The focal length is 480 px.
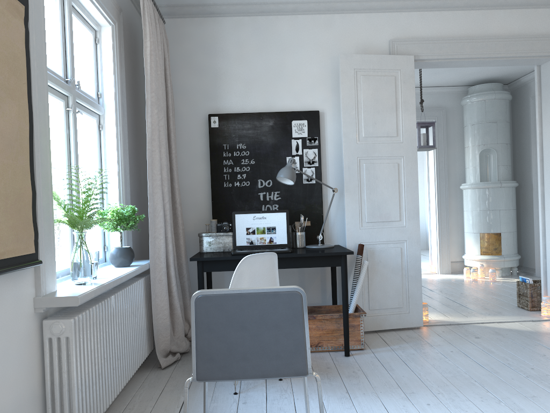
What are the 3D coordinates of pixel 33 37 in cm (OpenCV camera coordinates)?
(-102, -75, 202)

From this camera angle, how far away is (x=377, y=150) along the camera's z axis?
4.02 m

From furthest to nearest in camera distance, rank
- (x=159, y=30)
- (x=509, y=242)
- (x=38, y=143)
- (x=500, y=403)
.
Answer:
1. (x=509, y=242)
2. (x=159, y=30)
3. (x=500, y=403)
4. (x=38, y=143)

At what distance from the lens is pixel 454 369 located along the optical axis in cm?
309

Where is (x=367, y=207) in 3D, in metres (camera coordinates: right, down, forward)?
(0.78, -0.06, 4.01)

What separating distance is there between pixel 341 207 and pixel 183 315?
1.61m

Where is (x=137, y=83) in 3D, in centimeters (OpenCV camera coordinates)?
(-111, -106, 384)

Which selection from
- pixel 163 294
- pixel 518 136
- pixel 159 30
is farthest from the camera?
pixel 518 136

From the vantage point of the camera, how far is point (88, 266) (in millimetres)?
2295

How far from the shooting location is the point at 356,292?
3.73 m

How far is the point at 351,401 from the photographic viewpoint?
8.63ft

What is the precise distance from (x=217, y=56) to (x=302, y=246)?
5.88ft

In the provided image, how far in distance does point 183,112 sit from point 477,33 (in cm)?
266

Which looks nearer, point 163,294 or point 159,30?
point 163,294

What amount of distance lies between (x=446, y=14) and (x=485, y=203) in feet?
10.9

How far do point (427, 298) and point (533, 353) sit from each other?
2.06 metres

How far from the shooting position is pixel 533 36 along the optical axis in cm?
414

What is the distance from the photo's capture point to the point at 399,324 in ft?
13.3

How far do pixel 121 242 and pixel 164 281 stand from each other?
0.46 metres

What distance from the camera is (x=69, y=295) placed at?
200cm

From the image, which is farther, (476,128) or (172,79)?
(476,128)

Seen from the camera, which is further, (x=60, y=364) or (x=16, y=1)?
(x=60, y=364)

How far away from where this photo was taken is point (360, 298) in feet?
13.1
